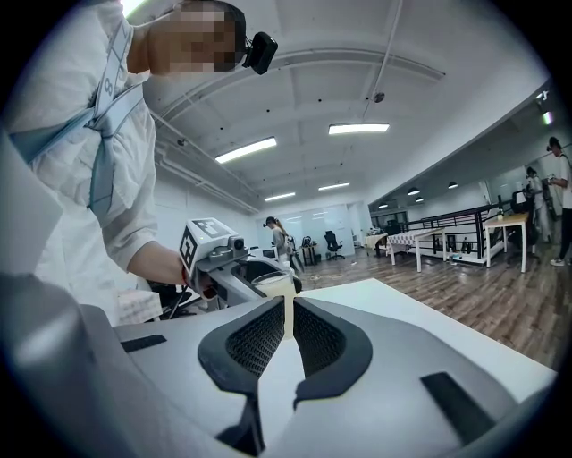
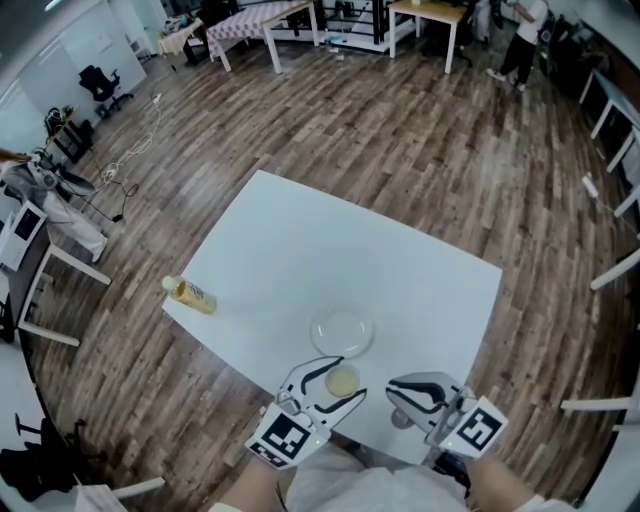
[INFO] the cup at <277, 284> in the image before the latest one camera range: 0.5 feet
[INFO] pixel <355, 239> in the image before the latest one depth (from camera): 16.6 feet
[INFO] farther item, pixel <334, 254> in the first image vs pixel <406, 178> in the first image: pixel <334, 254> in the first image
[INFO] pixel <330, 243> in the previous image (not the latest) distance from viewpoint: 16.3 feet
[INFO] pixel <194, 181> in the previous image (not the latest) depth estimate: 8.5 feet
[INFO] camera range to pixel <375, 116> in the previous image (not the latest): 7.2 feet
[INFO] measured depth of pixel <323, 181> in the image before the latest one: 17.3 feet
